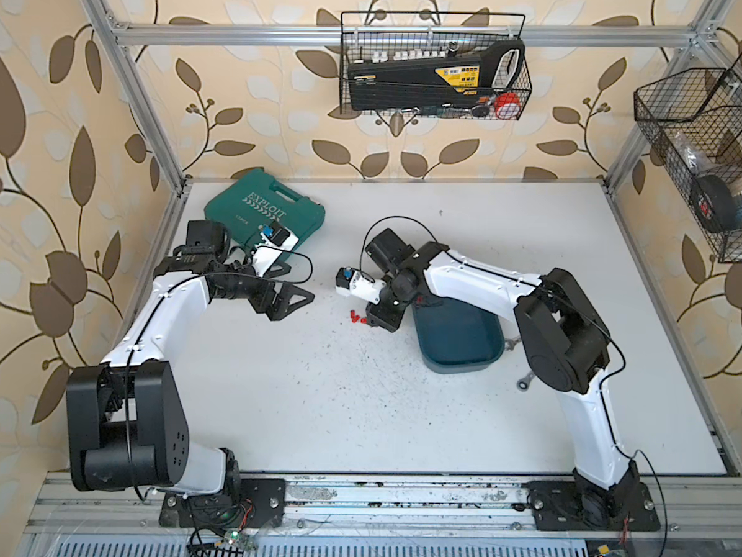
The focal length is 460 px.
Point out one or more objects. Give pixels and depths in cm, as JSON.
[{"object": "aluminium base rail", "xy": [322, 506], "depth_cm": 76.7}]
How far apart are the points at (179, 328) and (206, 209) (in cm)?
61.6
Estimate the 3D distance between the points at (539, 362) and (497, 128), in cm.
71.6
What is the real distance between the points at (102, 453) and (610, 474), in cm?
62.9
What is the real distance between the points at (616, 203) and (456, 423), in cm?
78.1
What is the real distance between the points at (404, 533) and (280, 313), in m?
0.402
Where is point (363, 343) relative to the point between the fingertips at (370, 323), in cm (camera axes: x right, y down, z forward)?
-1.4, 4.0, -0.6
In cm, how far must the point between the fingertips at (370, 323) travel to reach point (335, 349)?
8.9
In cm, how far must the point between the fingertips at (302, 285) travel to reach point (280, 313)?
10.2
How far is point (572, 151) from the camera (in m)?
1.193
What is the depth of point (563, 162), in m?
1.210
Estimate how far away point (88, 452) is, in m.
0.437
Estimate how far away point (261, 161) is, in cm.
121.0
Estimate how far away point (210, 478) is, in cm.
61.7
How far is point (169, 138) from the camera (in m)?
1.170
